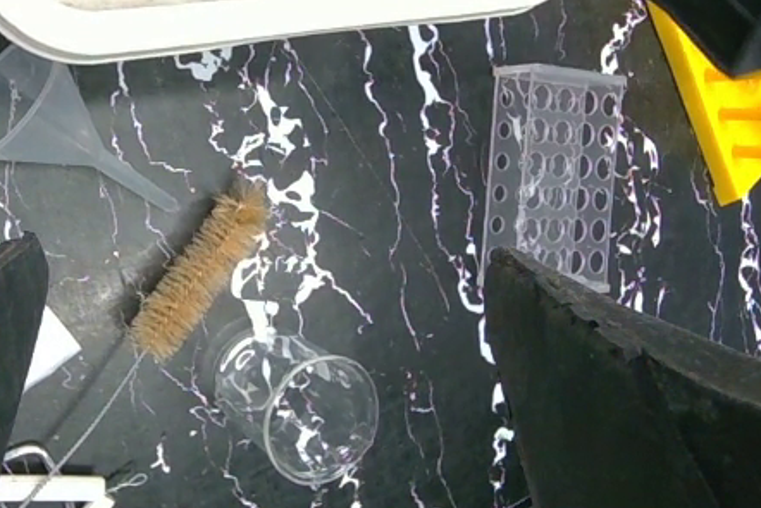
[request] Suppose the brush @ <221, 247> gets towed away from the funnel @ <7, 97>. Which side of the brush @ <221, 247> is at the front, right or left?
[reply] right
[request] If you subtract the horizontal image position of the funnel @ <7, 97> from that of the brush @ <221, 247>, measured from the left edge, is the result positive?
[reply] yes
